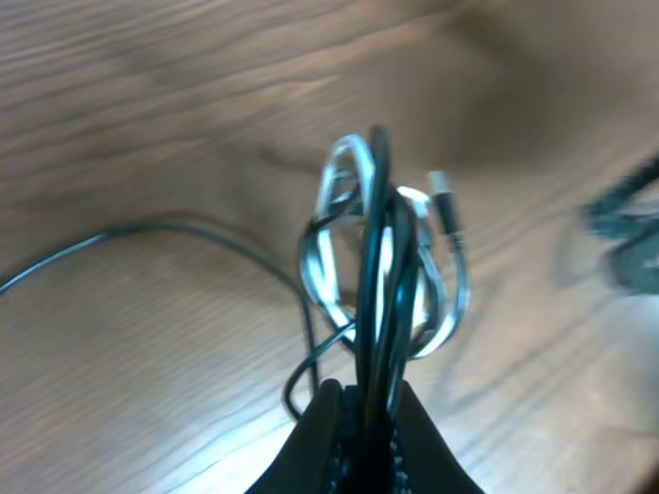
Q1. What is the distance between the camera and the spot at 191,191?
A1. 0.279 m

Q2. the camera and the spot at 78,375 less than 0.1 m apart?
A2. No

Q3. Distance from the spot at 575,227 to the spot at 581,54?
A3. 0.164 m

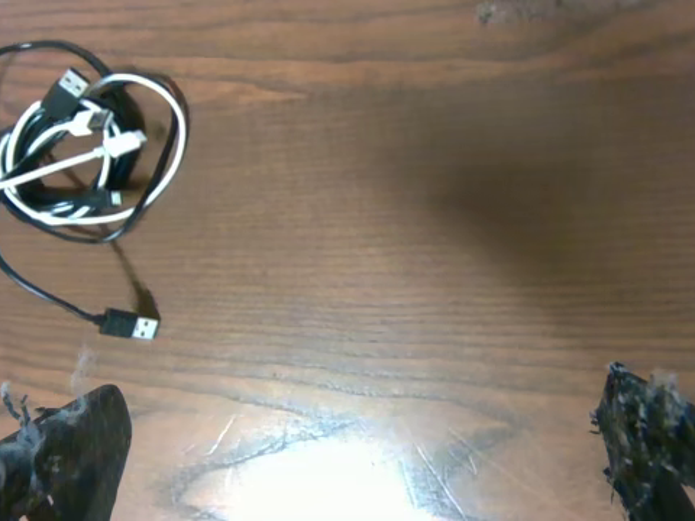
Q4. What is the distance between the camera and the spot at 338,222?
A4. 0.257 m

Q5. the camera and the spot at 393,151 less than 0.5 m apart?
A5. Yes

Q6. Distance from the spot at 93,416 to the spot at 338,222?
A6. 0.185 m

